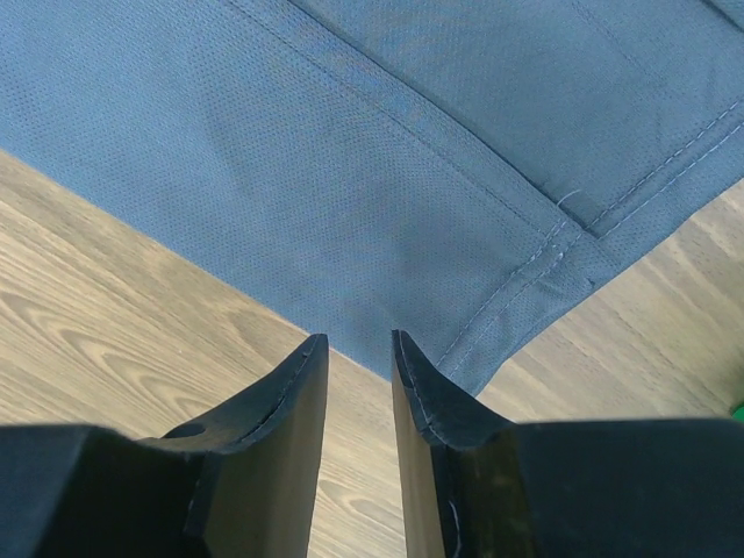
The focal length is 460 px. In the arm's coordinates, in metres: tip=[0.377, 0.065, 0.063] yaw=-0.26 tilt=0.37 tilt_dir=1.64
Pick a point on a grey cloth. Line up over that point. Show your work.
Grey cloth: pixel (437, 169)
Where the gripper would land: (370, 291)
Error right in the image ≈ 0.023 m
Error up in the image ≈ 0.049 m
Image right, in the arm's axes = (cos(yaw), sin(yaw)) = (cos(-0.26), sin(-0.26)) = (0.966, -0.257)
Image up, in the arm's axes = (-sin(yaw), cos(yaw)) = (0.257, 0.966)
Move = error right * image right + error up * image up = 0.023 * (0.966, -0.257) + 0.049 * (0.257, 0.966) = (0.035, 0.041) m
Goal = tip + move = (0.377, 0.065) + (0.035, 0.041) = (0.412, 0.106) m
Length of the move = sqrt(0.035^2 + 0.041^2) = 0.054 m
Lined up before moving (within 0.02 m)? 0.054 >= 0.02, so no
